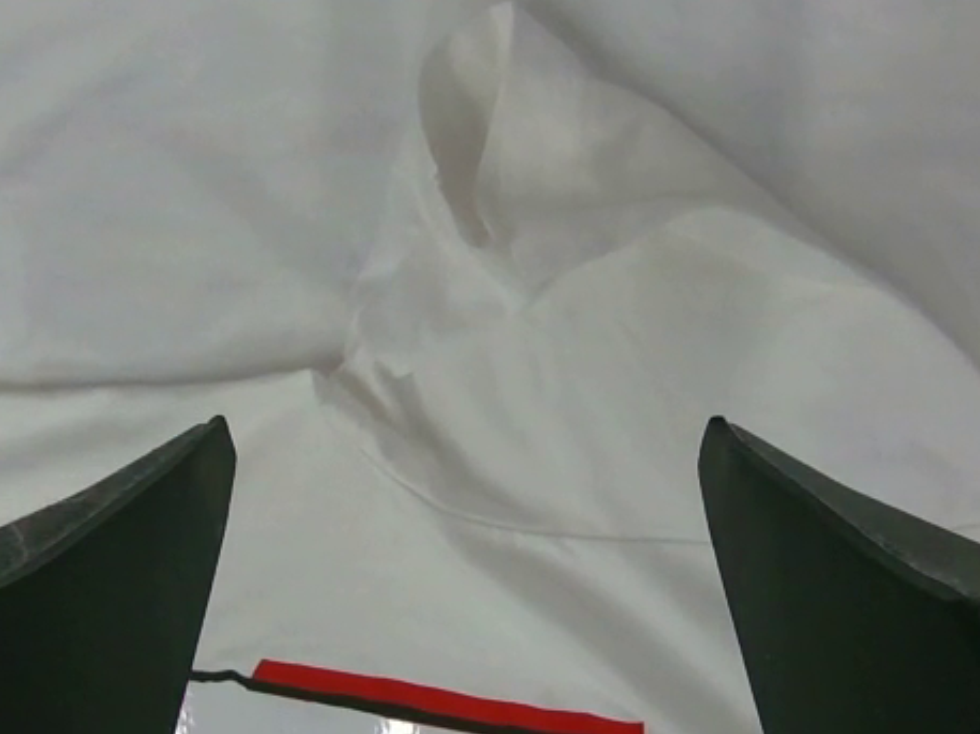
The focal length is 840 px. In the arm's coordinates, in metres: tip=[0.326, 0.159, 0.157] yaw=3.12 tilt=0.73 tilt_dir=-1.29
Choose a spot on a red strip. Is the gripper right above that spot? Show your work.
Red strip: at (289, 675)
Spot straight below the gripper: (574, 318)
Gap right in the image ≈ -0.118 m
Gap up in the image ≈ -0.157 m
Image right, in the arm's axes = (cos(yaw), sin(yaw)) = (cos(3.12), sin(3.12)) = (-1.000, 0.022)
Image up, in the arm's axes = (-sin(yaw), cos(yaw)) = (-0.022, -1.000)
Move = gap right · image right + gap up · image up = -0.118 · (-1.000, 0.022) + (-0.157) · (-0.022, -1.000) = (0.121, 0.154) m
New position = tip + move = (0.326, 0.159) + (0.121, 0.154) = (0.447, 0.313) m
Length of the move = √(0.121² + 0.154²) = 0.196 m
Lined up (within 0.02 m)? 0.196 ≥ 0.02, so no
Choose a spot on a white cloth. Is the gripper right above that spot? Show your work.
White cloth: at (142, 172)
Spot straight below the gripper: (574, 318)
Gap right in the image ≈ -0.164 m
Gap up in the image ≈ 0.050 m
Image right, in the arm's axes = (cos(yaw), sin(yaw)) = (cos(3.12), sin(3.12)) = (-1.000, 0.022)
Image up, in the arm's axes = (-sin(yaw), cos(yaw)) = (-0.022, -1.000)
Move = gap right · image right + gap up · image up = -0.164 · (-1.000, 0.022) + 0.050 · (-0.022, -1.000) = (0.163, -0.054) m
New position = tip + move = (0.326, 0.159) + (0.163, -0.054) = (0.489, 0.105) m
Length of the move = √(0.163² + (-0.054)²) = 0.172 m
Lined up (within 0.02 m)? 0.172 ≥ 0.02, so no
